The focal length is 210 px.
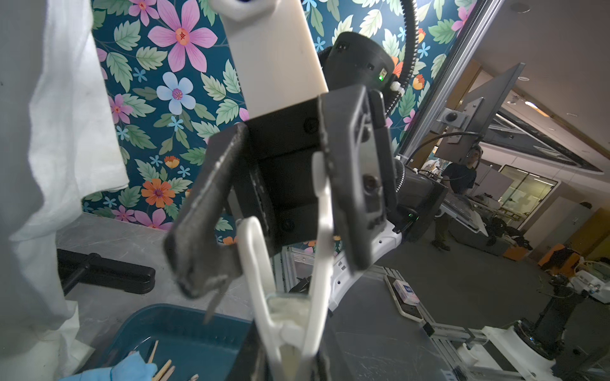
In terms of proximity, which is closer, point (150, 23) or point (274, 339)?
point (274, 339)

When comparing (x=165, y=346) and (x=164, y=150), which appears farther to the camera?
(x=164, y=150)

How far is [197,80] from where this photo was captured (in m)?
0.51

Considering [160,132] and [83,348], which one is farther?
[160,132]

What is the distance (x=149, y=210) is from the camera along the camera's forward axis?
0.63 meters

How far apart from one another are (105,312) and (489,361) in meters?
1.02

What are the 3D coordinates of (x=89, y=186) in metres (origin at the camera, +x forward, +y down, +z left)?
(0.188, -0.005, 0.180)

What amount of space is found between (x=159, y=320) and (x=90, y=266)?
178 millimetres

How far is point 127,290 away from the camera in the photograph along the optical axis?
43.2cm

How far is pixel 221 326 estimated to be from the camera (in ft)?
1.33

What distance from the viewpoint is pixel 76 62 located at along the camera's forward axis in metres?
0.15

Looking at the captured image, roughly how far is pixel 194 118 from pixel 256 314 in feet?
1.89

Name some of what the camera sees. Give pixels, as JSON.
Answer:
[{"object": "white plastic clothespin", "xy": [320, 279]}]

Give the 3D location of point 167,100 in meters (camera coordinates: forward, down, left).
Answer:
(0.521, -0.211, 0.310)

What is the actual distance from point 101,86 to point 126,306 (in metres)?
0.40

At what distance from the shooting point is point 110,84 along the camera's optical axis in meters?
0.49

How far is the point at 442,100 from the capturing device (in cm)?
60.3

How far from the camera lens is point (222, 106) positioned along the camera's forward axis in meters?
0.54
